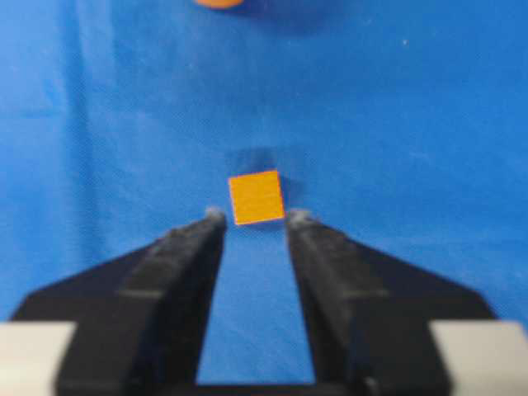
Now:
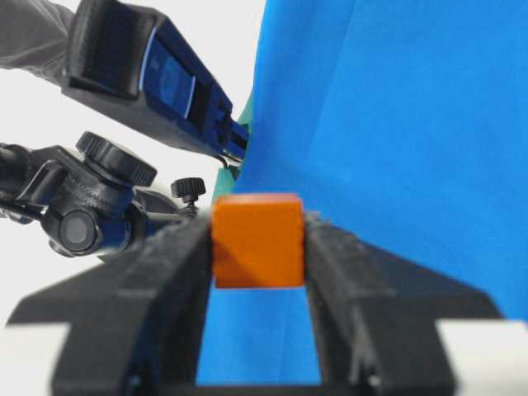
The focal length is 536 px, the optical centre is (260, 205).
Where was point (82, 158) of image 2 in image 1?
out of view
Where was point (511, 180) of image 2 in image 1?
[25, 99]
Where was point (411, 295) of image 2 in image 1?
on the gripper
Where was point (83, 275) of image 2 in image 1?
on the gripper
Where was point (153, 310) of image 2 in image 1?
on the gripper
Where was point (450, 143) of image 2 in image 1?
out of view
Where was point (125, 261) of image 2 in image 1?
on the gripper
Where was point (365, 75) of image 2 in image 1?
out of view
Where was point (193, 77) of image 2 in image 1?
out of view
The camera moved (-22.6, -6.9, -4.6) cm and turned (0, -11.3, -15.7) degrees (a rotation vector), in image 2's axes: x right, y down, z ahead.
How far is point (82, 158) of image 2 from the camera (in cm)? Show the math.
Match in image 1: out of view, so can't triangulate
Depth: about 28.2 cm
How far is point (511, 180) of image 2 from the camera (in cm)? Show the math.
Match in image 1: (25, 99)
Lens distortion: small
Corrected for the turn = (25, 99) rotated by (0, 11.3, 15.7) degrees = (176, 63)
Disparity in x = 176 - 511 = -335 px
Pixels from centre = 176 - 260 = -84 px
Depth = (focal length * move right - pixels from centre * move ahead) / disparity = (536 * (-22.6) - (-84) * (-4.6)) / (-335) = (-12113.6 - 386.4) / (-335) = -12500 / (-335) = 37.3 cm
